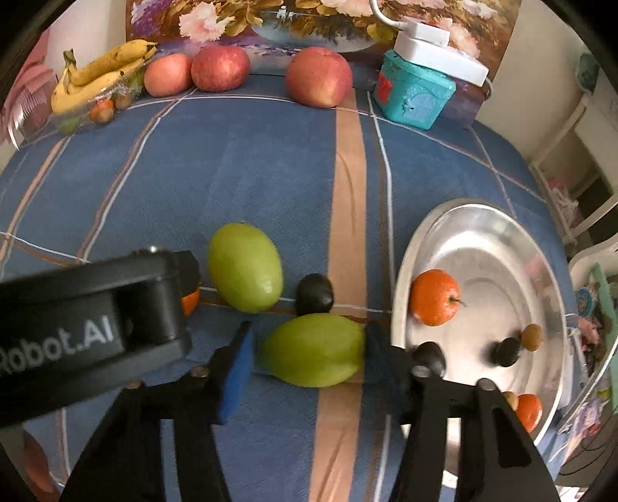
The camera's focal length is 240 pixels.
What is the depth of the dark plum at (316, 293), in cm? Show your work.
Actual size: about 2.1 cm
Opposite edges: (295, 296), (333, 291)
Size in pixels = sqrt((333 - 295)^2 + (296 - 291)^2) = 38 px
Depth = focal length * actual size / size in pixels = 240 * 2.1 / 38 = 13.3 cm
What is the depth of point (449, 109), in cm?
26.5
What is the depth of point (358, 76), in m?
0.255
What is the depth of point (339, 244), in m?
0.161
